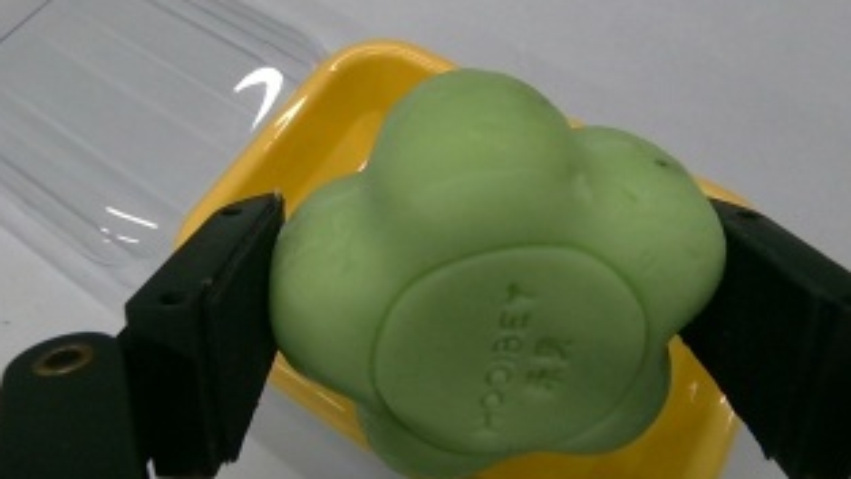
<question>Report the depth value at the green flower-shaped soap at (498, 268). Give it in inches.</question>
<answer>It's roughly 2.7 in from the lens.</answer>
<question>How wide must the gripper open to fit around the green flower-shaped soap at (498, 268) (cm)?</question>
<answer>Something like 5.3 cm.</answer>
